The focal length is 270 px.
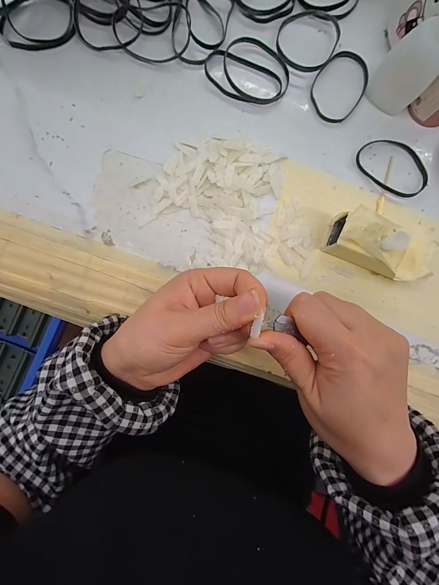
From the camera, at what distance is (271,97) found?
0.836 ft

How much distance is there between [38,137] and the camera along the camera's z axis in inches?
9.73

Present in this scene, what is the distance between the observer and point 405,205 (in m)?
0.261

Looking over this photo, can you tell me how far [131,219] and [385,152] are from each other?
0.251m

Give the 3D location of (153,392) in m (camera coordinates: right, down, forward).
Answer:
(-0.054, 0.083, 0.225)

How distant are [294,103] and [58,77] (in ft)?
0.716

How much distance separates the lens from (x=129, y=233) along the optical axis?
249mm

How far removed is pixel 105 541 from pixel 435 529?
252 millimetres

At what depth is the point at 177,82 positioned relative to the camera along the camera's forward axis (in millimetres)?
252

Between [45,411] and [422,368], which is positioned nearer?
[45,411]

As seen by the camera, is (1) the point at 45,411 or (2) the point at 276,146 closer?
(1) the point at 45,411

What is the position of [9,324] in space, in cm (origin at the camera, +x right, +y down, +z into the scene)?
(-39.7, 6.0, 51.4)

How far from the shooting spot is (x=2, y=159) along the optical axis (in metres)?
0.244

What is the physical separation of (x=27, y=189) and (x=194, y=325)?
0.683 ft

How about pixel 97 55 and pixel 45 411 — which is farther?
pixel 97 55

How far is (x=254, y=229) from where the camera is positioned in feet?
0.815

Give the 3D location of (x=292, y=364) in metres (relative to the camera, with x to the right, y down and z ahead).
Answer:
(0.045, 0.044, 0.168)

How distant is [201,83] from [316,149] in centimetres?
12.3

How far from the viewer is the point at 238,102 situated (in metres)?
0.254

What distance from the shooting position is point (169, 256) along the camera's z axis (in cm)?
25.0

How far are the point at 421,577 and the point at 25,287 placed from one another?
0.384 metres
